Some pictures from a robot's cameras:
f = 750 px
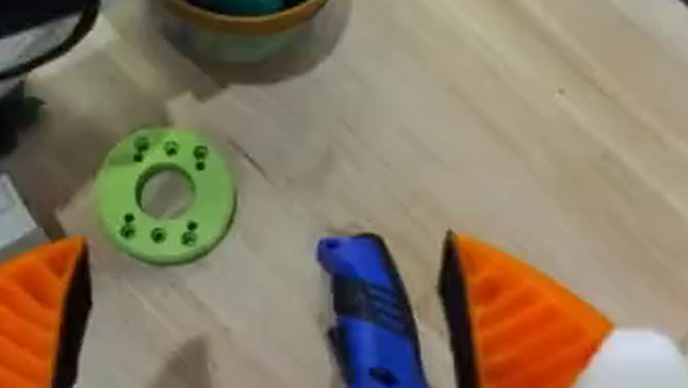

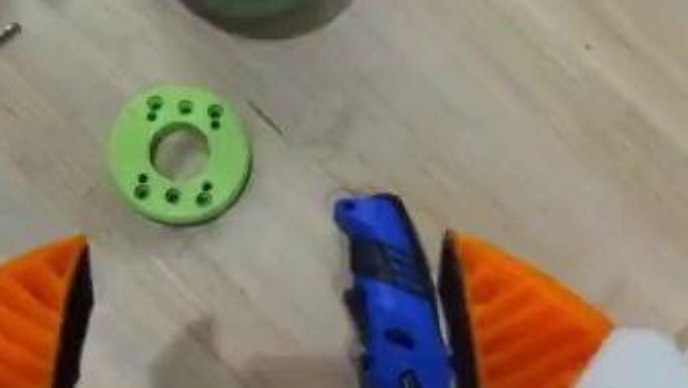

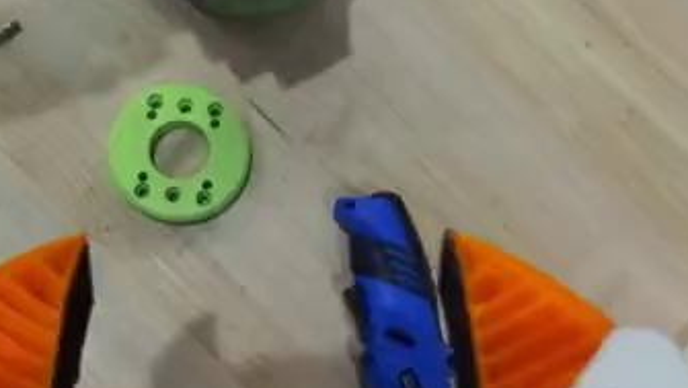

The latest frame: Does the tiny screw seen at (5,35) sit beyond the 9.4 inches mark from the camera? yes
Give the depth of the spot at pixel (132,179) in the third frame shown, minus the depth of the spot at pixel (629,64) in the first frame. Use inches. -4.9 inches
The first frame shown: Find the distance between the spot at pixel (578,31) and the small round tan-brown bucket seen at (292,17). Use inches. about 9.6 inches
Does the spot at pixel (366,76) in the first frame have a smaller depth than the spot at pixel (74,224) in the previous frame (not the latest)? no
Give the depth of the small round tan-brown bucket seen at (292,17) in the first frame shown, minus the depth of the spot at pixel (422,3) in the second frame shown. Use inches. -3.7 inches
